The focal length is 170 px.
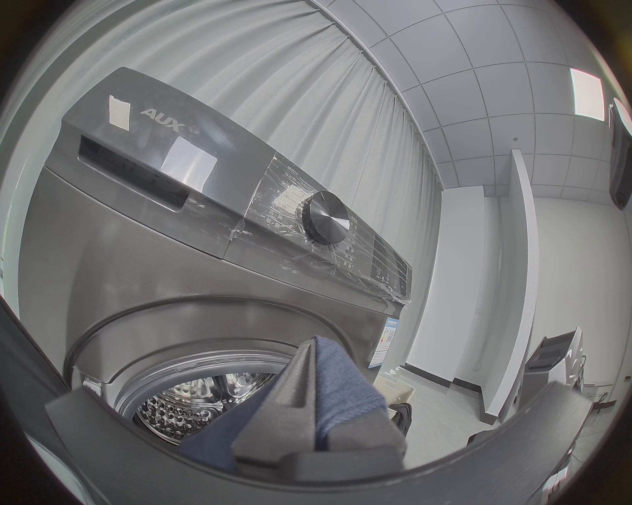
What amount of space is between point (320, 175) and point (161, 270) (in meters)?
0.836

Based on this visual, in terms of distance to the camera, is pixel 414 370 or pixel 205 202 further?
pixel 414 370

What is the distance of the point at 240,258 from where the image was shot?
0.472 ft

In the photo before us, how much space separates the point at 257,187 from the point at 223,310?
4.76 inches

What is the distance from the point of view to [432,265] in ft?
6.910

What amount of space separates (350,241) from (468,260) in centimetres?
260.5

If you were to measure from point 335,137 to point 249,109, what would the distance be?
1.646 feet

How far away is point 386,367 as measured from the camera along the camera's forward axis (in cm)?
159.8

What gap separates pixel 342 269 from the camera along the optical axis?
0.693 feet

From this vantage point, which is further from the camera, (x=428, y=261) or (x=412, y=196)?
(x=428, y=261)

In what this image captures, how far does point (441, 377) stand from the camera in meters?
1.547

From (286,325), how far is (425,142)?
2.674 meters

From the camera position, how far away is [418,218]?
5.310 feet

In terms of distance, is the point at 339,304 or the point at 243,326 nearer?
the point at 243,326

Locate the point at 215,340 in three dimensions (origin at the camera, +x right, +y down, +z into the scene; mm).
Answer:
(-100, 88, 144)

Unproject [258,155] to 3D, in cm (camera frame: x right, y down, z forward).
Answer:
(-5.6, -9.4, 14.7)

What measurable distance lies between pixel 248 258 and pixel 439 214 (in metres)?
3.005

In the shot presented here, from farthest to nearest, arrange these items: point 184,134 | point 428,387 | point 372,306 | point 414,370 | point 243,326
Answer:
1. point 414,370
2. point 428,387
3. point 372,306
4. point 243,326
5. point 184,134

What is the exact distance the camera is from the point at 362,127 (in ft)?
3.314

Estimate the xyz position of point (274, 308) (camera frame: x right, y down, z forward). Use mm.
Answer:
(-45, 62, 178)

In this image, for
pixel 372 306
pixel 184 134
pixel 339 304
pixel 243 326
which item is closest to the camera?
pixel 184 134

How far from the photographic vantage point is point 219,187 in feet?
0.398

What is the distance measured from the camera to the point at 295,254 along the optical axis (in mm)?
175
